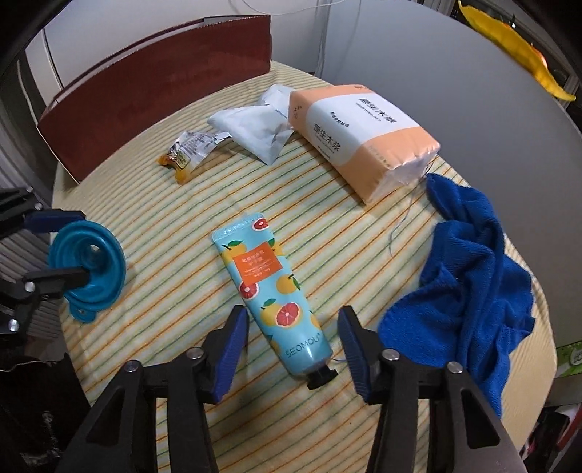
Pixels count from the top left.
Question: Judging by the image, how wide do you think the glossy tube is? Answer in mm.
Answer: 31 mm

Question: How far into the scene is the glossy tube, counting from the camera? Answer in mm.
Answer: 117 mm

